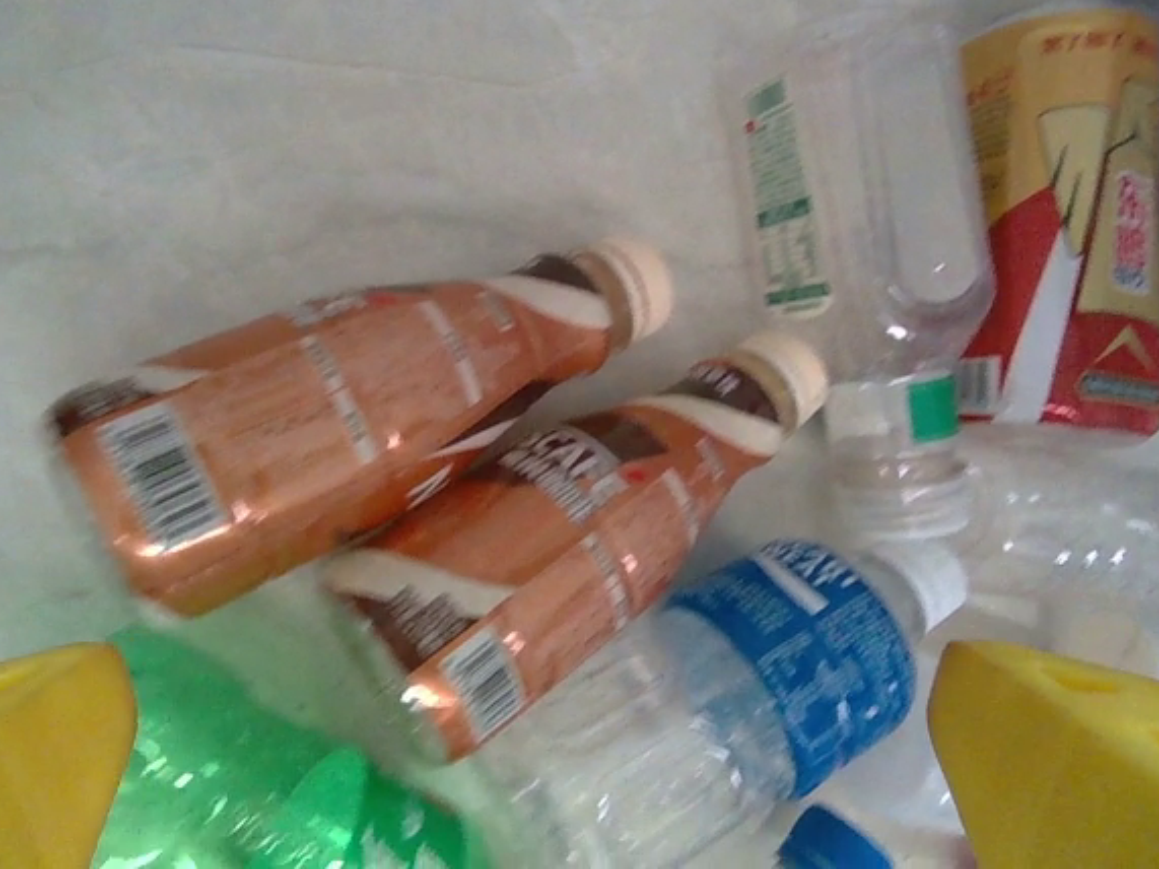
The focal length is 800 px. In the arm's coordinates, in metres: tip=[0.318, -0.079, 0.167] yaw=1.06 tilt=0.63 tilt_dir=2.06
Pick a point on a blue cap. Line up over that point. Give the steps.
Blue cap: at (823, 839)
Where the gripper would land: (373, 566)
Gap right in the picture ~ 0.143 m
Gap up in the picture ~ -0.098 m
Picture right, in the arm's axes = (cos(yaw), sin(yaw)) = (cos(1.06), sin(1.06)) = (0.489, 0.872)
Picture up, in the arm's axes = (-sin(yaw), cos(yaw)) = (-0.872, 0.489)
Move = gap right * picture right + gap up * picture up = 0.143 * (0.489, 0.872) + (-0.098) * (-0.872, 0.489) = (0.155, 0.077) m
New position = tip + move = (0.318, -0.079) + (0.155, 0.077) = (0.473, -0.002) m
Length of the move = sqrt(0.155**2 + 0.077**2) = 0.173 m
Lined up before moving (within 0.02 m)? 0.173 >= 0.02, so no
